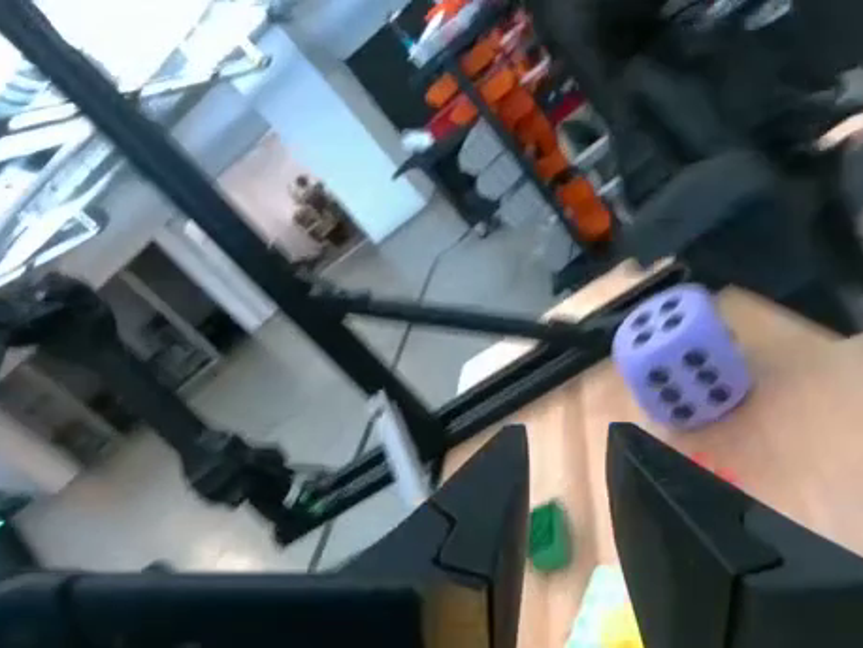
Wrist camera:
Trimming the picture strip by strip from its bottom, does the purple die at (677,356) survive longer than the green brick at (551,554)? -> Yes
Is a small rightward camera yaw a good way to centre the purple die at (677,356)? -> Yes
